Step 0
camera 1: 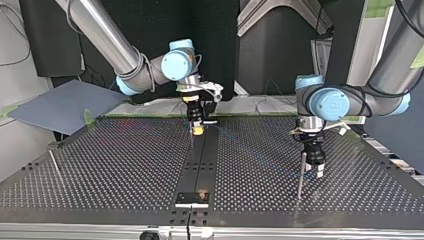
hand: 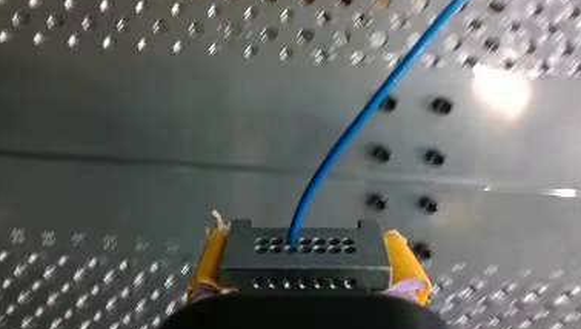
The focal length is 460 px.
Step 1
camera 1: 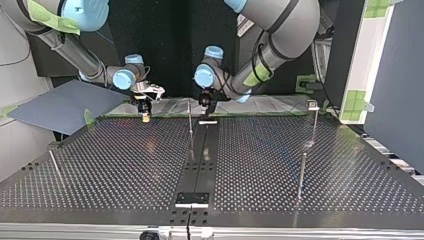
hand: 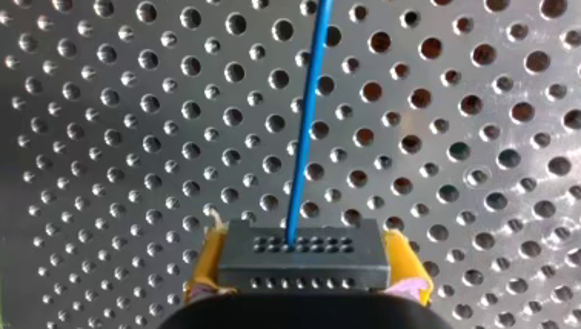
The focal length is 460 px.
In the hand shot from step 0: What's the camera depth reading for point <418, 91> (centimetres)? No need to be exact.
26 cm
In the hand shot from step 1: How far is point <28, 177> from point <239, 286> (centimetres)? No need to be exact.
19 cm
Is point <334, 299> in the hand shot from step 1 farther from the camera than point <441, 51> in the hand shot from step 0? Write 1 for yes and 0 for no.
0
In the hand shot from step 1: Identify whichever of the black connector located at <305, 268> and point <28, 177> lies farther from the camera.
point <28, 177>
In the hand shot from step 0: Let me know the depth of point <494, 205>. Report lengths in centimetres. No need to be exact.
27 cm
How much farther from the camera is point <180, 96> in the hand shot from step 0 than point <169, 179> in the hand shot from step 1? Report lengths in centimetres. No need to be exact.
4 cm
